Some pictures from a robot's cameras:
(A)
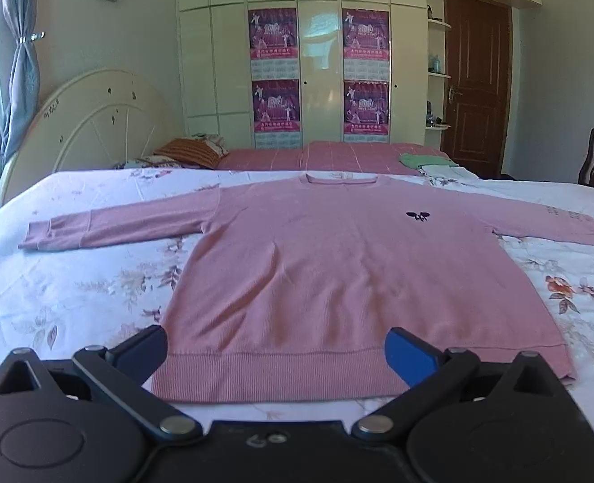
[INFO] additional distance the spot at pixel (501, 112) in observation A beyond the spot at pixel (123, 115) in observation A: 1323 millimeters
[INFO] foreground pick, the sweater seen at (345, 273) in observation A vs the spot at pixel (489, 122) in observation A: the sweater seen at (345, 273) in observation A
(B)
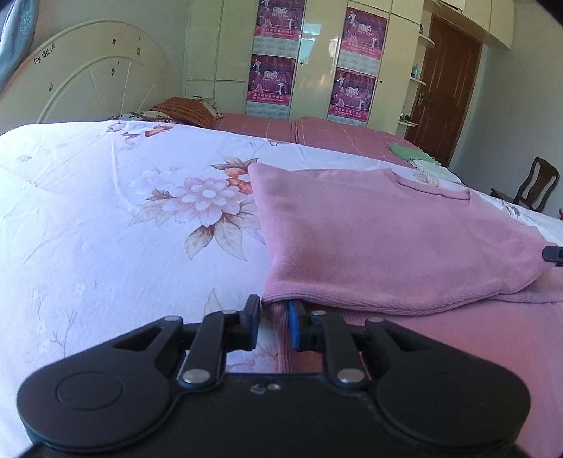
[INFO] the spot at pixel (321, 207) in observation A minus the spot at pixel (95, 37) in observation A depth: -654 millimeters
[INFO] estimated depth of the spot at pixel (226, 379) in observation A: 280 millimeters
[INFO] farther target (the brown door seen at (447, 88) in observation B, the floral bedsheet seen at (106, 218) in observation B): the brown door
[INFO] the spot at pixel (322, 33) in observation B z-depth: 1682 millimeters
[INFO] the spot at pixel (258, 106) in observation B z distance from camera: 2112 millimeters
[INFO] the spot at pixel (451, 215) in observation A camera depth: 570 millimeters
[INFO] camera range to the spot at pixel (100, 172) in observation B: 251 millimeters
